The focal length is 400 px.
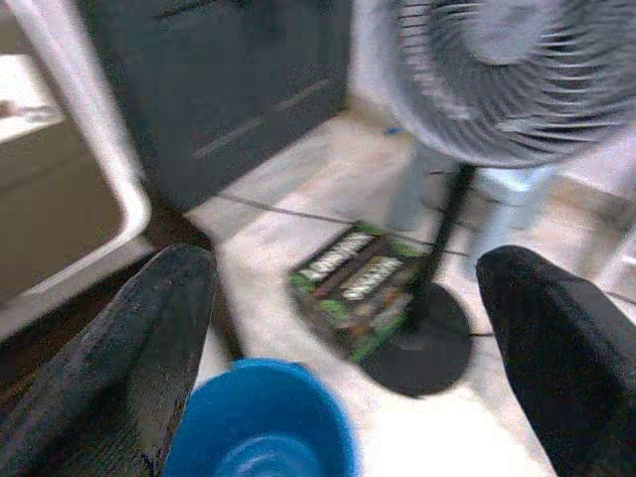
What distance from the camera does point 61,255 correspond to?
337mm

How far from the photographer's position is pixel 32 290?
12.99 inches

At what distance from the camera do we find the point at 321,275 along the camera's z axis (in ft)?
2.651

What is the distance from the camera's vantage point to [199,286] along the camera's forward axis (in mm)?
88

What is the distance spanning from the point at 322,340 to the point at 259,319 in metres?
0.152

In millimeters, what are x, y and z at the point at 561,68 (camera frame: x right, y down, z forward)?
(196, -135, 321)

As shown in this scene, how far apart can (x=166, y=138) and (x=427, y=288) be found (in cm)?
68.7

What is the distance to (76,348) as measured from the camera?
6.1 centimetres

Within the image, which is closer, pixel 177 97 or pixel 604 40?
pixel 604 40

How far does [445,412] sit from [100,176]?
721 millimetres

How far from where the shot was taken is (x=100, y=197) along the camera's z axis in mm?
347

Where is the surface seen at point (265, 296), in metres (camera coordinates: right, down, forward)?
(-0.119, 0.140, 0.942)

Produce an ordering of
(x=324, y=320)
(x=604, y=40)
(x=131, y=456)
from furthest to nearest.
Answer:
1. (x=324, y=320)
2. (x=604, y=40)
3. (x=131, y=456)

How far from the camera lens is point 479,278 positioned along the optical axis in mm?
104

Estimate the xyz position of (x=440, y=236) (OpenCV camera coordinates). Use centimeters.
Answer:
(20.2, -0.1, 65.9)

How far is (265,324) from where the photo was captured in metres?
0.899

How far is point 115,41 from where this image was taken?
32.08 inches

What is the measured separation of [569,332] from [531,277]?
0.049ft

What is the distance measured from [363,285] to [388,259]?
81mm

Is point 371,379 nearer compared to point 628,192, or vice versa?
point 371,379

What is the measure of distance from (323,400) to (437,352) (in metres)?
0.356

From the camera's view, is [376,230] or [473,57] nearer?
[473,57]

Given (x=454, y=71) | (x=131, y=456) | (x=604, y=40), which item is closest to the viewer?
(x=131, y=456)
